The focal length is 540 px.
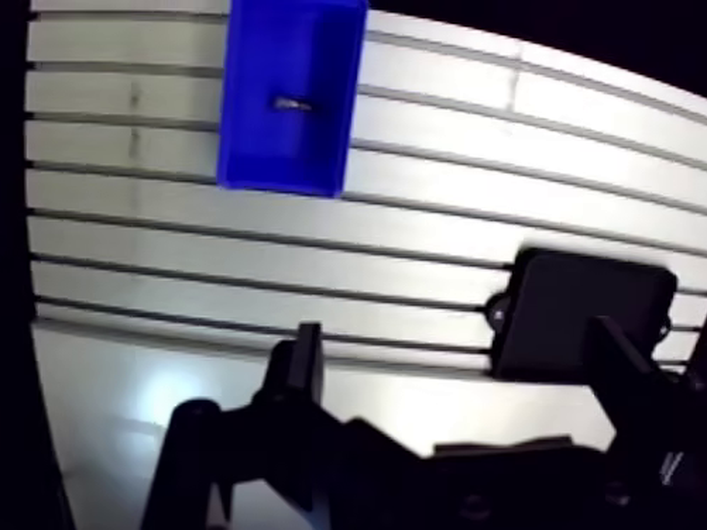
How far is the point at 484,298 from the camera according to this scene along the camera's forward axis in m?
0.55

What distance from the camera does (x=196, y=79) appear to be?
45.4cm

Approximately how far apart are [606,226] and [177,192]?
1.423 ft

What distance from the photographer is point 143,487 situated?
613mm

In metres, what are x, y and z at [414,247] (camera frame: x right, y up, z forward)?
(0.059, 0.017, 0.523)

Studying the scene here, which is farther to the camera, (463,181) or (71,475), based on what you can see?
(71,475)

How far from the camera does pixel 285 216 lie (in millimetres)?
506

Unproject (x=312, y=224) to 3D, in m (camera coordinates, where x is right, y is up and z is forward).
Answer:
(-0.039, 0.038, 0.511)

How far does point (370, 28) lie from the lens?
1.463 feet

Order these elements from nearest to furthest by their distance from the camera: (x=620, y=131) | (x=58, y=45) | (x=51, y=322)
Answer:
(x=58, y=45)
(x=620, y=131)
(x=51, y=322)

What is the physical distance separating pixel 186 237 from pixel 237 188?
0.295ft

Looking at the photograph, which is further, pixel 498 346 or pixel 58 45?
pixel 498 346

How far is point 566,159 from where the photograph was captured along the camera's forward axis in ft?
1.63

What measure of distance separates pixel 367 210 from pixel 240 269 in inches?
5.37

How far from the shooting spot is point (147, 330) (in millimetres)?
546

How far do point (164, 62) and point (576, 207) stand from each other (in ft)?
1.39

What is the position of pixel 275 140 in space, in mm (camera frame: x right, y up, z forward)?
(-70, 112, 475)

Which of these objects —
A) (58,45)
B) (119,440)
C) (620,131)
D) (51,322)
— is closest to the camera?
(58,45)

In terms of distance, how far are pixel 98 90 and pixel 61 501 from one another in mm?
552

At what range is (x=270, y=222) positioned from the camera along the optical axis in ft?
1.67

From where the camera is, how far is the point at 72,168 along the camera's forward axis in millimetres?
480

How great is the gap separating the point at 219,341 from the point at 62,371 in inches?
7.69

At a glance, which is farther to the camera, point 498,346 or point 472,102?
point 498,346
